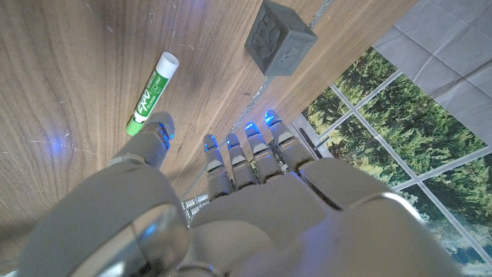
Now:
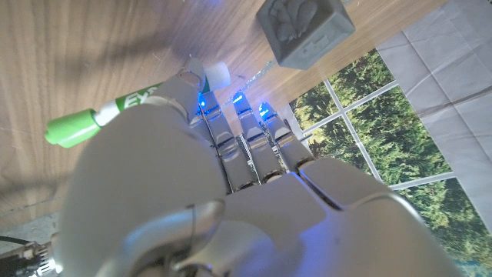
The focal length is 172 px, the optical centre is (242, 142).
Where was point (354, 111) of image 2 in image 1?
[364, 106]
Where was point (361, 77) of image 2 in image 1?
[364, 74]
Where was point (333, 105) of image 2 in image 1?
[343, 106]
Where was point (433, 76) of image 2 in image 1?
[436, 57]
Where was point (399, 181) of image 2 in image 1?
[430, 167]
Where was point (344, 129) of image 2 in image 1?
[359, 126]
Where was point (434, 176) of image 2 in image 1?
[469, 155]
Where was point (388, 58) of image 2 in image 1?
[386, 52]
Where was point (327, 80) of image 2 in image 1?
[332, 84]
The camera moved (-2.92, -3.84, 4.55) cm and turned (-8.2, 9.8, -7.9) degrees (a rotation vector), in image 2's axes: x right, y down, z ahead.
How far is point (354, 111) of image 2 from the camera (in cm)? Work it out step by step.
Same point in image 1: (364, 106)
Lens distortion: small
With the camera's turn undone = (364, 106) rotated by (8.2, -9.8, 7.9) degrees = (332, 99)
Disparity in x = 332 - 354 = -22 px
Pixels from centre = 332 - 242 = 90 px
Depth = (focal length * move right - pixels from centre * move ahead) / disparity = (172 * (-2.92) - 90 * 4.55) / (-22) = (-502.24 - 409.5) / (-22) = -911.74 / (-22) = 41.4 cm
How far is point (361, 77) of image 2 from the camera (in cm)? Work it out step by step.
Same point in image 1: (364, 74)
Lens distortion: small, but non-square pixels can throw off triangulation
Depth by eye ≈ 40.7 cm
